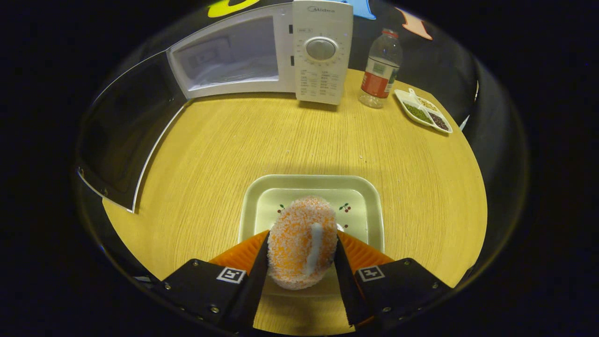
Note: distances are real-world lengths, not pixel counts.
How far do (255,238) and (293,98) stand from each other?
0.954ft

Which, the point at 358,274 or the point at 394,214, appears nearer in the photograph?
the point at 358,274

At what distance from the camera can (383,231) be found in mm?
136

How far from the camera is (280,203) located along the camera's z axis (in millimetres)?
174

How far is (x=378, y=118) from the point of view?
0.242 metres

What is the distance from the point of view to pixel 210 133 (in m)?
0.235

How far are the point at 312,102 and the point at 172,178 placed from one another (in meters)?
0.308

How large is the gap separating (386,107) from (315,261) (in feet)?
1.114

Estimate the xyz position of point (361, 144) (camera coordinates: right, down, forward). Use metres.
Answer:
(0.093, -0.048, 0.212)

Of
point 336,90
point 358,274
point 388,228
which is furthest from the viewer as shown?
point 336,90

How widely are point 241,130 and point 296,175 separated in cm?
14.0

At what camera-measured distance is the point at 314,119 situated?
24.1 centimetres

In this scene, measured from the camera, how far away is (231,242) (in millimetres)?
146

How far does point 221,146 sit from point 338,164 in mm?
184

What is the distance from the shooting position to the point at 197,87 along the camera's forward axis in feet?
0.862

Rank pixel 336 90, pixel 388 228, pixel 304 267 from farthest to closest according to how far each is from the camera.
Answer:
1. pixel 336 90
2. pixel 388 228
3. pixel 304 267

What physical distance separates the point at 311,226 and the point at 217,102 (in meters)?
0.369

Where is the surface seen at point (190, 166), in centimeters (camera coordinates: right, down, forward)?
(-18.3, -1.1, 20.0)

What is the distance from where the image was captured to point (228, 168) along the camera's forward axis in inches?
7.73

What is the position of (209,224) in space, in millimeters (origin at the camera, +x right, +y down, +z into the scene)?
(-118, 76, 156)

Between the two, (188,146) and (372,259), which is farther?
(188,146)

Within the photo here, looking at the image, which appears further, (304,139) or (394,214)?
(304,139)

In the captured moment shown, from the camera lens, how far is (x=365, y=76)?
0.214m
